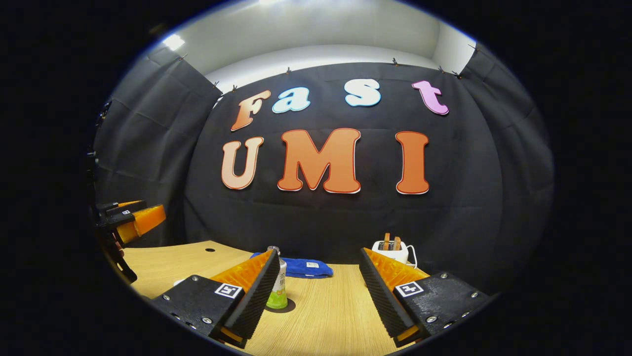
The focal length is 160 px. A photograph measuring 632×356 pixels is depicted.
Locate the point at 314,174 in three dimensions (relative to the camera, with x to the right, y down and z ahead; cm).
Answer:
(-1.2, -3.5, 62.9)

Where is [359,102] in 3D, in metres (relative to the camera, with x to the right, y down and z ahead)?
(0.205, -0.436, 0.660)

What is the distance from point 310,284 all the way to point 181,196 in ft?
3.328

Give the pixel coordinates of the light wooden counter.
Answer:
[326,316]

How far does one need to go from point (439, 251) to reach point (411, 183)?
1.165 feet

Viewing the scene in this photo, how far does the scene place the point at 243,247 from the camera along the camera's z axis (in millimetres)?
669

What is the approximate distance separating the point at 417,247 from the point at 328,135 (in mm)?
648

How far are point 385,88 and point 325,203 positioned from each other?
731mm

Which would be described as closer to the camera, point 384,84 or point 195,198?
point 384,84

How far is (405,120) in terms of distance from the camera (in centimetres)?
57.2

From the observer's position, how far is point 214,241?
0.711m

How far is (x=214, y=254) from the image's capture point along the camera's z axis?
1.756 feet

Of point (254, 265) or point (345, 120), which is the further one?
point (345, 120)

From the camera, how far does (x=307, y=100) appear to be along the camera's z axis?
0.749 m

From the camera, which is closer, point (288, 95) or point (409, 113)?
point (409, 113)

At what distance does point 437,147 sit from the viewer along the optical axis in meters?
0.504

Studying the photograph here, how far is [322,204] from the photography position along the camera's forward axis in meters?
0.605

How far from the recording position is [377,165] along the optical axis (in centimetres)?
57.2

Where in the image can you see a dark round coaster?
[289,306]
